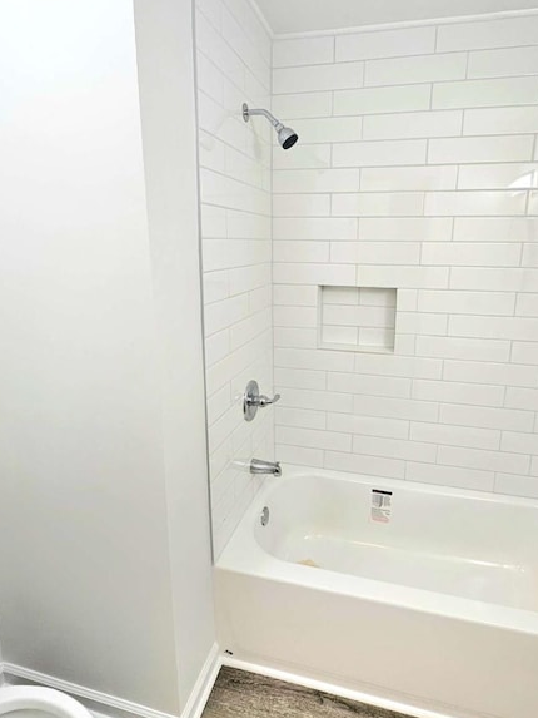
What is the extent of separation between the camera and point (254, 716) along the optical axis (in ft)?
5.04

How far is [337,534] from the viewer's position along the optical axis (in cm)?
223

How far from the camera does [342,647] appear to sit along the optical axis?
1552 mm

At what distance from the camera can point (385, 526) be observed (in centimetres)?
215

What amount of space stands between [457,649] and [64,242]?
1708 mm

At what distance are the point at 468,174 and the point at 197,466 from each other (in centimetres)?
155

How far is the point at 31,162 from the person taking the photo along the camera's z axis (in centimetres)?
110

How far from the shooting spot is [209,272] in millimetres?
1398

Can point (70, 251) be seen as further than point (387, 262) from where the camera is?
No

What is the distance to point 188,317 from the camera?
1286mm

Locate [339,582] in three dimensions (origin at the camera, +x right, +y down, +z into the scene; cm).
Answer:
(25, 78, 155)

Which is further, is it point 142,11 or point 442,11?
point 442,11

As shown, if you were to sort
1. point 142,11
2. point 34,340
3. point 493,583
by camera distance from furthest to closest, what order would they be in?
point 493,583 → point 34,340 → point 142,11

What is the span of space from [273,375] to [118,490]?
107 cm

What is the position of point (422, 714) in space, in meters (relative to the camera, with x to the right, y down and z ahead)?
(0.53, 1.21, 1.51)

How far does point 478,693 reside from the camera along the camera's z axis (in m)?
1.43

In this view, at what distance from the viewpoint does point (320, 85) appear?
71.1 inches

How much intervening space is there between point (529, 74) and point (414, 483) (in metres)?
1.81

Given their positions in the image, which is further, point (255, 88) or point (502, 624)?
point (255, 88)

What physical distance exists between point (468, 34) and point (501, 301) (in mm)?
1057

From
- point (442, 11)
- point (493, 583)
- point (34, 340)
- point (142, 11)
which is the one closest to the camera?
point (142, 11)

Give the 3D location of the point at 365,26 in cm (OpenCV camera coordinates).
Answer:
(40, -135, 168)

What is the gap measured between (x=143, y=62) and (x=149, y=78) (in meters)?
0.03
